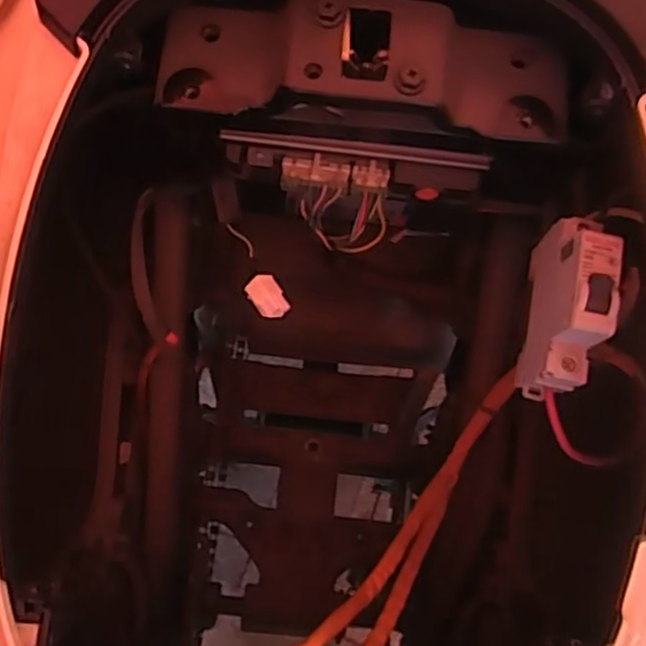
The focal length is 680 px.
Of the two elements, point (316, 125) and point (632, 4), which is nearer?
point (632, 4)

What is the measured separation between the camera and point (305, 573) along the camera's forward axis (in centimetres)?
58.7

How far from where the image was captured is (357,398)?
2.155ft

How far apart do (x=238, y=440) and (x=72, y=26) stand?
16.75 inches

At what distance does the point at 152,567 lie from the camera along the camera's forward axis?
1.719ft

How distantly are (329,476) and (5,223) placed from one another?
1.341 ft

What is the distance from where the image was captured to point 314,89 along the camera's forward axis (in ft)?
0.931

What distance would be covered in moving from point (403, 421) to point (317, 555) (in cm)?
14.4

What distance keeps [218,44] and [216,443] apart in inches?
15.68

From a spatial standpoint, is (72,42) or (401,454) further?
(401,454)

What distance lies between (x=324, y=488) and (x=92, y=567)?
222mm

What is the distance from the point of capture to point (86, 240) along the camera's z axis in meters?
0.438

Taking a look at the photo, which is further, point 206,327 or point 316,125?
point 206,327

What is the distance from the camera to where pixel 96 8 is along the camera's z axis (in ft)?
0.851

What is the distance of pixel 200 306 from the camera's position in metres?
0.592

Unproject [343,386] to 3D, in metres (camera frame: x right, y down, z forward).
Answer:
(0.020, 0.061, 0.662)

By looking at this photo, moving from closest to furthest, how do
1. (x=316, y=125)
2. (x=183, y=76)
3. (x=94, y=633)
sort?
1. (x=183, y=76)
2. (x=316, y=125)
3. (x=94, y=633)

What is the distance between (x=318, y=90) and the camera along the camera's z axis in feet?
0.931

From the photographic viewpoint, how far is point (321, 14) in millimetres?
284

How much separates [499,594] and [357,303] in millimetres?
251

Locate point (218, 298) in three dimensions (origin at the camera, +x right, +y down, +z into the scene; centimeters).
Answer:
(-8.9, -2.1, 57.5)

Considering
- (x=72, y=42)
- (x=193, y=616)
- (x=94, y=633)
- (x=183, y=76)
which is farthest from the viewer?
(x=193, y=616)

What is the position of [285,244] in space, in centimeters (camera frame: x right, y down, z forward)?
(-2.6, -5.5, 47.4)
